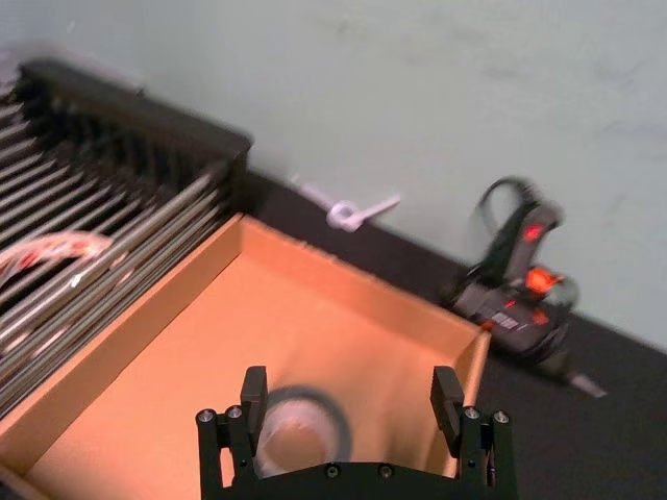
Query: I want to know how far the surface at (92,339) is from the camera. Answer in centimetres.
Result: Depth: 23.0 cm.
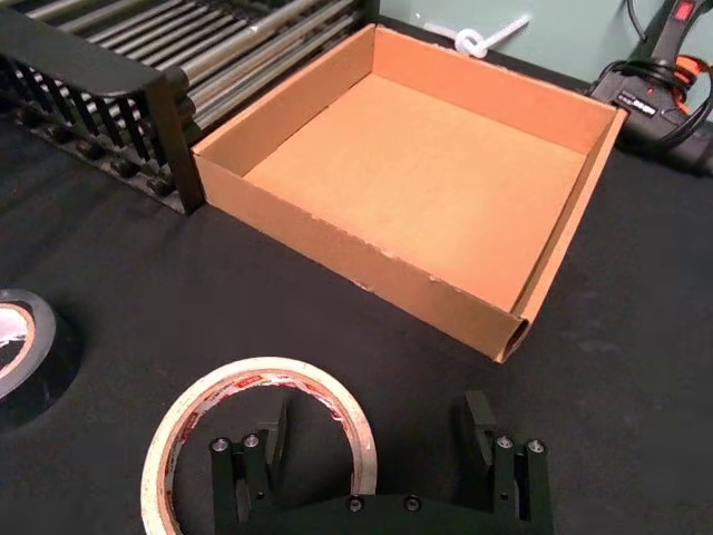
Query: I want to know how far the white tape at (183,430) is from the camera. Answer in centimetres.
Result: Depth: 18.7 cm.
